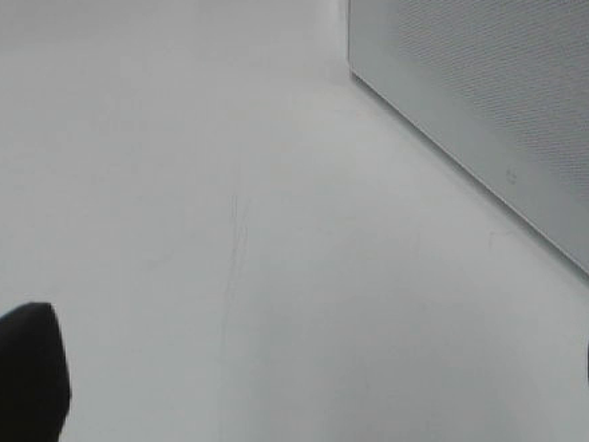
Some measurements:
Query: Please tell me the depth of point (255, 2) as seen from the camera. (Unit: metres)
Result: 0.597 m
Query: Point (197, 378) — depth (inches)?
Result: 15.1 in
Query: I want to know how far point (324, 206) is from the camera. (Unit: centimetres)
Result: 45.1 cm
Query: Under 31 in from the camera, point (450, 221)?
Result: yep
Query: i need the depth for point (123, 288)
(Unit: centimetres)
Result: 42.4 cm
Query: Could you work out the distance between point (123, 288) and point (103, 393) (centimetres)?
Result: 6.6 cm
